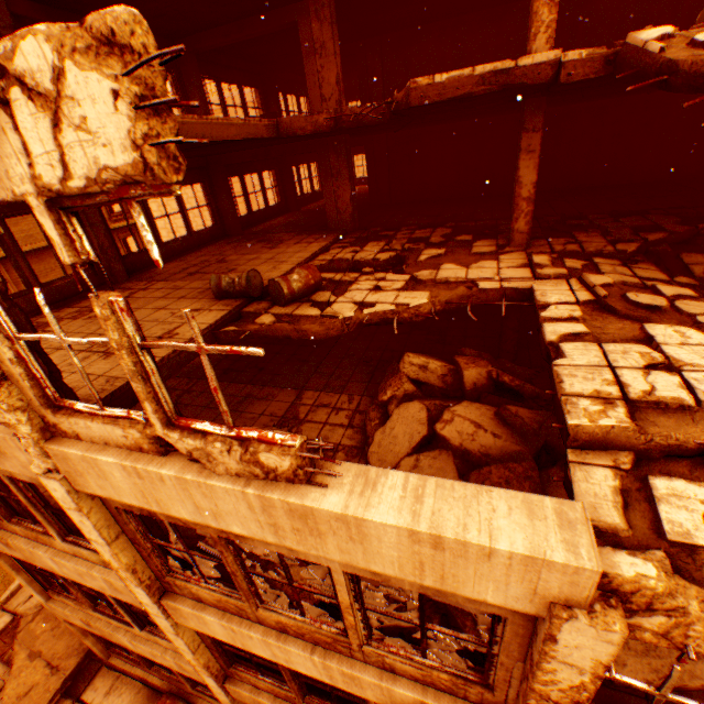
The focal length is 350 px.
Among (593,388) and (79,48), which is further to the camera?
(593,388)

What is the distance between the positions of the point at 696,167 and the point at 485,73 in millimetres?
12099

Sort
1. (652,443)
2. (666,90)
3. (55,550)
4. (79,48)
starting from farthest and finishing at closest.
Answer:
(55,550) → (666,90) → (652,443) → (79,48)

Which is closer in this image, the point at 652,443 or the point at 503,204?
the point at 652,443

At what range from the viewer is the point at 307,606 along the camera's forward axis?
4.34 metres

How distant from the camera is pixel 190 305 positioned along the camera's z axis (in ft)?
22.9

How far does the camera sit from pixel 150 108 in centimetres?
163

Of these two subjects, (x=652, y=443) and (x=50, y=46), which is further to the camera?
(x=652, y=443)

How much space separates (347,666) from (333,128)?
886cm

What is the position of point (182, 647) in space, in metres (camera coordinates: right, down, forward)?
(-2.80, 4.87, 5.81)

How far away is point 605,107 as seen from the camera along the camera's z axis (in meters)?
11.8

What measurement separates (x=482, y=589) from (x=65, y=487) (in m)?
4.21

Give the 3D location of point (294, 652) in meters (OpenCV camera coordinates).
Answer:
(-0.72, 3.73, 4.36)

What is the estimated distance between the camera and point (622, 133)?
12.0 m

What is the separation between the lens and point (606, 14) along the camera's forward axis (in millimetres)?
10781

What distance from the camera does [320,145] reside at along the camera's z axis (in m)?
10.6

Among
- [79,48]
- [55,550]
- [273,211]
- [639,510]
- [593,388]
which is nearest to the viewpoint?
[79,48]

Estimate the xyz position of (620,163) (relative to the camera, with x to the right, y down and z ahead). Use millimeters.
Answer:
(9491, -6657, 12422)

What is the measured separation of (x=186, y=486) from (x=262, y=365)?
7707 mm

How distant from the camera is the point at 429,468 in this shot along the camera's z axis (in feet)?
18.9

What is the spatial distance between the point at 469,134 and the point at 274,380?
1177cm

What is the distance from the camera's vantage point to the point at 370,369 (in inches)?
382

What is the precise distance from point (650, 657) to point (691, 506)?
2133mm
